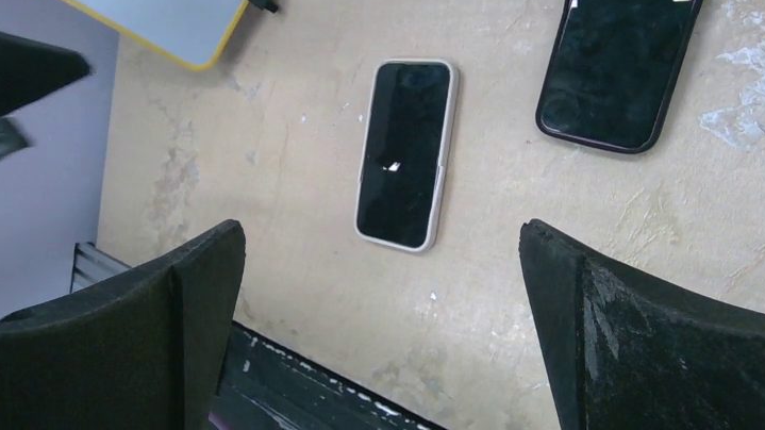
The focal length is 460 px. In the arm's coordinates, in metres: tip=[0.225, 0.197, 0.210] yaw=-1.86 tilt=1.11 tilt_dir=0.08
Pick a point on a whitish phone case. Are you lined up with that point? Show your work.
Whitish phone case: pixel (393, 244)
Where the gripper would land if lowered straight down: (561, 226)
Gap right in the picture ≈ -0.131 m
Gap up in the picture ≈ -0.014 m
Picture right, in the arm's axes = (cos(yaw), sin(yaw)) = (cos(-1.86), sin(-1.86)) = (-0.285, -0.958)
Picture up, in the arm's axes = (-sin(yaw), cos(yaw)) = (0.958, -0.285)
Move = gap right × picture right + gap up × picture up = -0.131 × (-0.285, -0.958) + (-0.014) × (0.958, -0.285) = (0.024, 0.129) m
New position = tip + move = (0.225, 0.197) + (0.024, 0.129) = (0.249, 0.326) m
Length of the move = √(0.024² + 0.129²) = 0.131 m
Lined up (within 0.02 m)? 0.131 ≥ 0.02, so no
